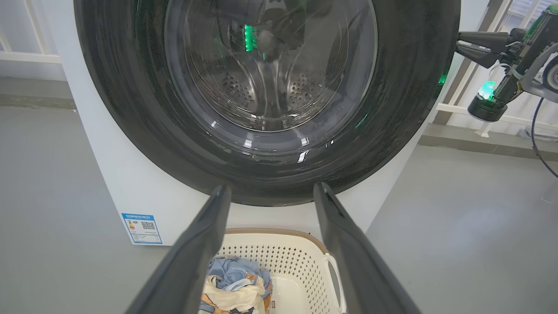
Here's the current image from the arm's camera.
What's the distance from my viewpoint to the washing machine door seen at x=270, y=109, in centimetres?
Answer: Approximately 37.0 centimetres
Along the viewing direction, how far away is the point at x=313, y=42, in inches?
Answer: Approximately 12.1 inches
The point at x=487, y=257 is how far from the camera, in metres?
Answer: Approximately 0.597 metres
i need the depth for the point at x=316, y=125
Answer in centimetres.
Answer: Approximately 37.7 centimetres
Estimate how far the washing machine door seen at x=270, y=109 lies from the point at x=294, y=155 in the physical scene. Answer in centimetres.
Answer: Approximately 8.9 centimetres
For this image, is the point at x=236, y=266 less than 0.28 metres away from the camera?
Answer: No
